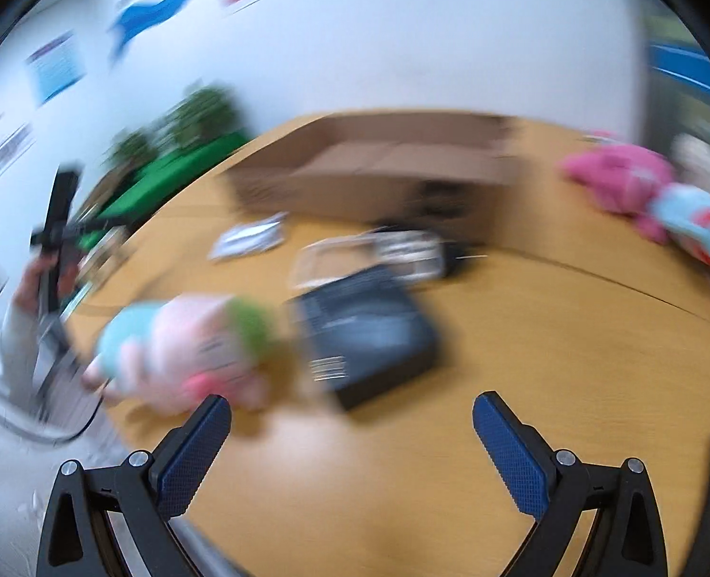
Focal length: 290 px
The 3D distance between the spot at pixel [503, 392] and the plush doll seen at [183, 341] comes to 0.254 metres.
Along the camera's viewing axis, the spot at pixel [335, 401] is 0.204 metres out.
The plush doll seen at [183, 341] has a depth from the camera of 0.188 metres.
